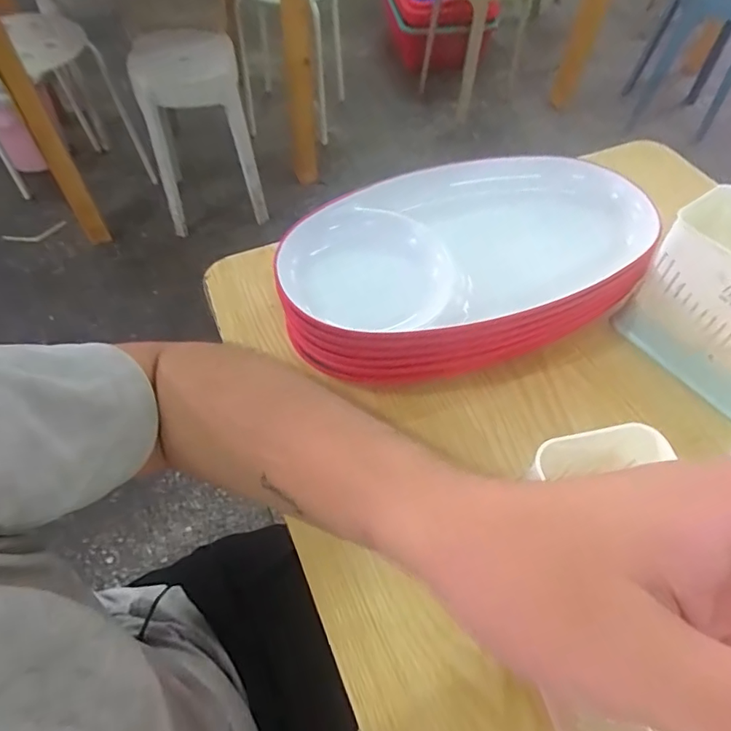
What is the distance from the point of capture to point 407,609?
13.61 inches

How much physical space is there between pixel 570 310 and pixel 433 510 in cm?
28.7

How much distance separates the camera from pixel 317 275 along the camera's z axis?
1.433 ft

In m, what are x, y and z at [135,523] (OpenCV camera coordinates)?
(-0.496, 0.341, 1.121)

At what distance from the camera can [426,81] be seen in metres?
2.079

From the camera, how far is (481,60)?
2082 mm

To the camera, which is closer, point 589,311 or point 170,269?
point 589,311

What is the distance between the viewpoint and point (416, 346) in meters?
0.382

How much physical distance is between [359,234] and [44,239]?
1562 mm

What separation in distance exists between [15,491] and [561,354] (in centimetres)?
40.6

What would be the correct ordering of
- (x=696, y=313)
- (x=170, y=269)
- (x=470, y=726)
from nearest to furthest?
(x=470, y=726), (x=696, y=313), (x=170, y=269)

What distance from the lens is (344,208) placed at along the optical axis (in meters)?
0.440

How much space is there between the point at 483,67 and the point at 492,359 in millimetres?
2077

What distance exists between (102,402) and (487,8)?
225.7 centimetres

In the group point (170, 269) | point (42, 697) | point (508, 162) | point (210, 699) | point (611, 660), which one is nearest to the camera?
point (611, 660)

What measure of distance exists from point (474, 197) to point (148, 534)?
0.994m

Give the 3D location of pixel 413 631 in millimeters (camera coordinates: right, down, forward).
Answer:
(32, 173, 339)

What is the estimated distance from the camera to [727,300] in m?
0.387

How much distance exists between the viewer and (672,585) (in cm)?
13.0

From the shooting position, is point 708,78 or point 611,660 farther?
point 708,78

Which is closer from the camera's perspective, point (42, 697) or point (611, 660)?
point (611, 660)

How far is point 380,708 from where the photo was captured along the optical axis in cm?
32.2

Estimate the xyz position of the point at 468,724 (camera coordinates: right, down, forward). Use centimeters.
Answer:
(6.2, 21.6, 31.4)
